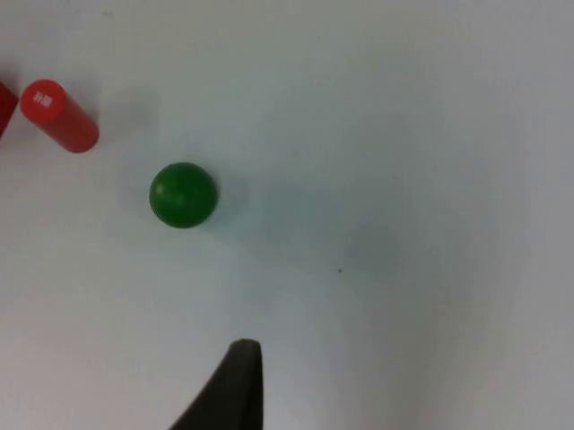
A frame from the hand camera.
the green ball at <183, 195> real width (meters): 0.04
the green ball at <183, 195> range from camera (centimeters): 35
